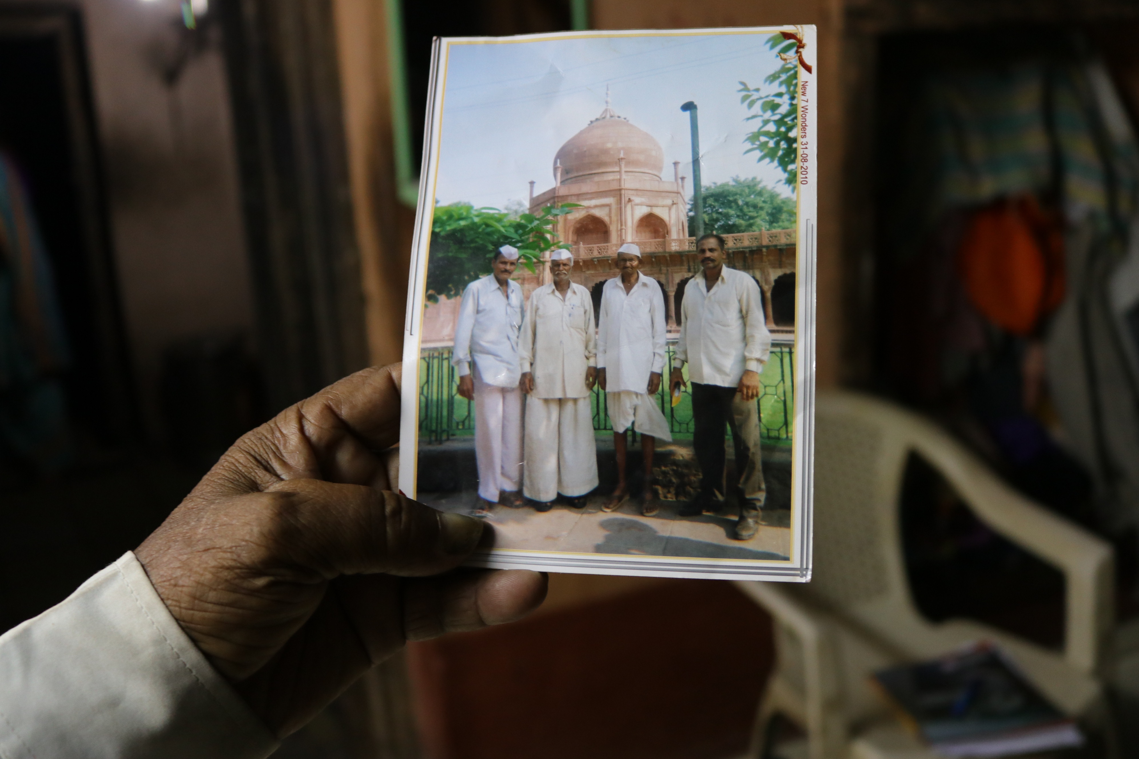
[INFO] the orange hanging object breadth: 22 cm
[INFO] camera depth of the orange hanging object: 196 cm
